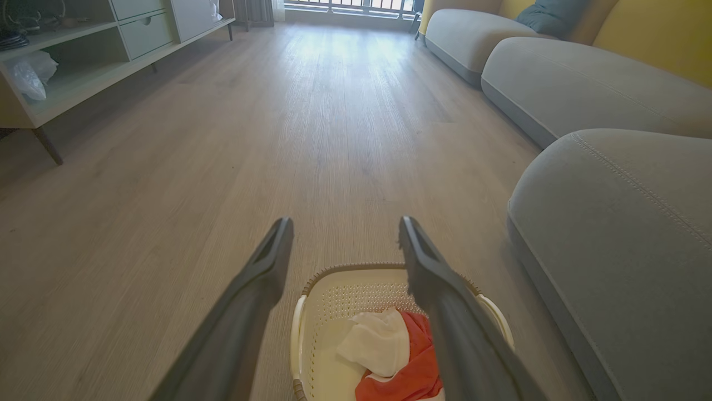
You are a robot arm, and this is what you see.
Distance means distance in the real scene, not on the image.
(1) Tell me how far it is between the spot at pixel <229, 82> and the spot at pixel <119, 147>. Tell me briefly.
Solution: Just about 0.73 metres.
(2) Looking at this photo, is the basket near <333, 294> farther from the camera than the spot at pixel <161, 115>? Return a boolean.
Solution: False
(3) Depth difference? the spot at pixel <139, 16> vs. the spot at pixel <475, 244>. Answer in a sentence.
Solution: That's about 0.39 metres.
